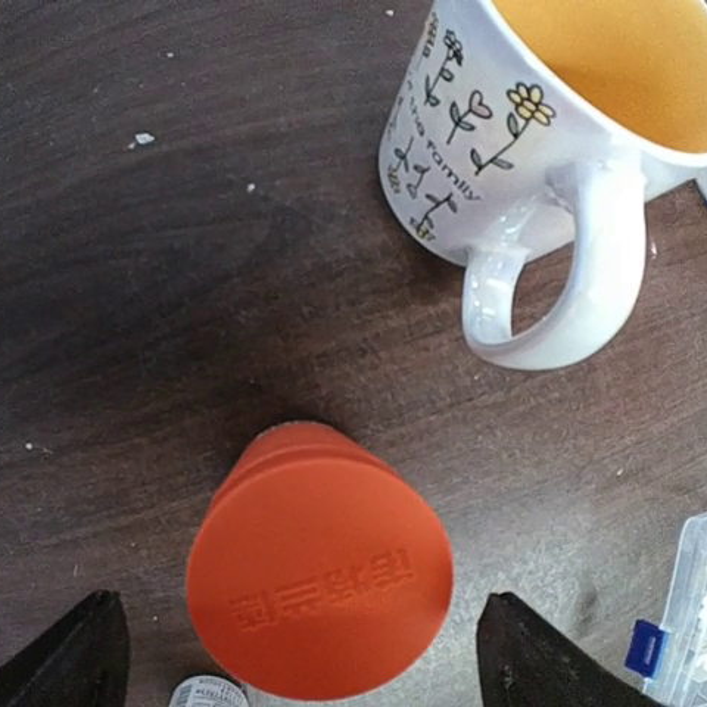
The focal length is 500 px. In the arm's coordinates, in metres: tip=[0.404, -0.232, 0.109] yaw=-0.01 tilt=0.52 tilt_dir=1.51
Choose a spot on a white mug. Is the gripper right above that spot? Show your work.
White mug: pixel (516, 158)
Spot straight below the gripper: (304, 625)
Gap right in the image ≈ 0.052 m
Gap up in the image ≈ 0.107 m
Image right, in the arm's axes = (cos(yaw), sin(yaw)) = (cos(-0.01), sin(-0.01)) = (1.000, -0.010)
Image up, in the arm's axes = (-sin(yaw), cos(yaw)) = (0.010, 1.000)
Move = gap right × image right + gap up × image up = 0.052 × (1.000, -0.010) + 0.107 × (0.010, 1.000) = (0.053, 0.106) m
Target = tip + move = (0.404, -0.232) + (0.053, 0.106) = (0.457, -0.126) m
Length of the move = √(0.053² + 0.106²) = 0.119 m
Lined up (within 0.02 m)? 0.119 ≥ 0.02, so no
